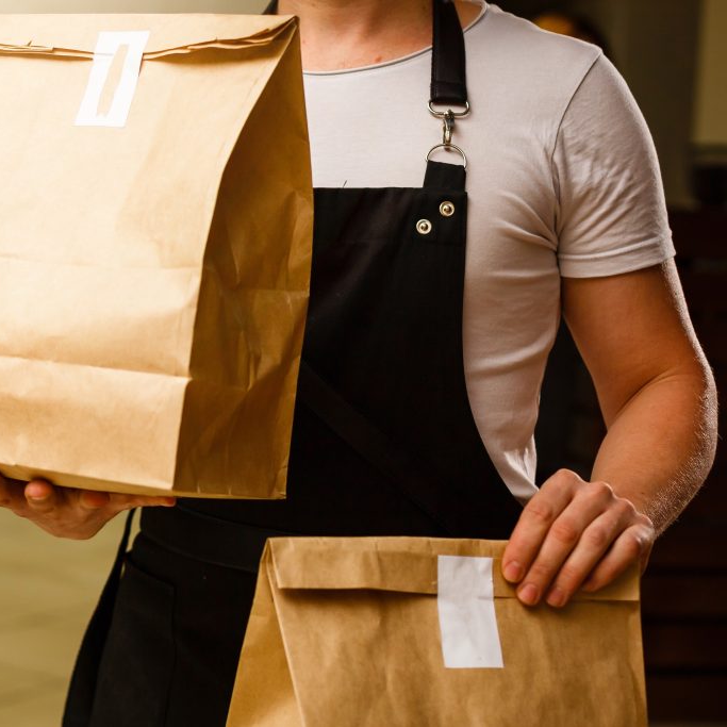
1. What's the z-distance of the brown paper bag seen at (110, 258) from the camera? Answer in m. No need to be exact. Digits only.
1.3
